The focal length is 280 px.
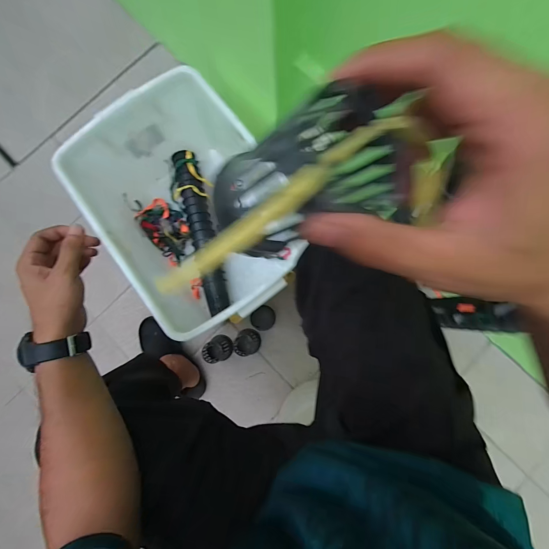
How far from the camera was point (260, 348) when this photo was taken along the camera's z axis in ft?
2.610

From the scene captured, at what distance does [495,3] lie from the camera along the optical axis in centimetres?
48.5

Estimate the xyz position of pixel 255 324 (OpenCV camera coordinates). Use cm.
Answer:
(-4.9, 13.2, 72.9)

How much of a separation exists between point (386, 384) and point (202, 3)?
5.479ft

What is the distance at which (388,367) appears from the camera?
31.8cm

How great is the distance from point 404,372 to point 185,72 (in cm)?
73.7

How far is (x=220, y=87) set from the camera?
1457 mm

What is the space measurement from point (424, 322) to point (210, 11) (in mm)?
1637

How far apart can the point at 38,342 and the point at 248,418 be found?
1.974ft

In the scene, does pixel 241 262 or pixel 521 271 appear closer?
pixel 521 271

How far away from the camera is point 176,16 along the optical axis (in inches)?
47.71

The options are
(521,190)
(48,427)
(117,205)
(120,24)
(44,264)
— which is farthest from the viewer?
(120,24)

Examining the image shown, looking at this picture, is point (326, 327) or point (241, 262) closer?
point (326, 327)

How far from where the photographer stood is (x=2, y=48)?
935mm

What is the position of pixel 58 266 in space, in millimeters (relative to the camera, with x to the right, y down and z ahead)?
(-232, -9, 299)

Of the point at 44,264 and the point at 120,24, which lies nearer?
the point at 44,264

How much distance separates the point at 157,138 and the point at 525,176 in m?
0.810

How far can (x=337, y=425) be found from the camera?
1.208 feet

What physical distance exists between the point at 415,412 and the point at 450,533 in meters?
0.146

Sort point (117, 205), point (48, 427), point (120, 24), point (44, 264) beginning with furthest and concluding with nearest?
point (120, 24) → point (117, 205) → point (44, 264) → point (48, 427)

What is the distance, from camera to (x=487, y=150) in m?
0.101

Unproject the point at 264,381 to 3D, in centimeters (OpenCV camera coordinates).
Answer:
(-2.7, 30.1, 78.6)

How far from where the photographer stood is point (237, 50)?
1.398 metres
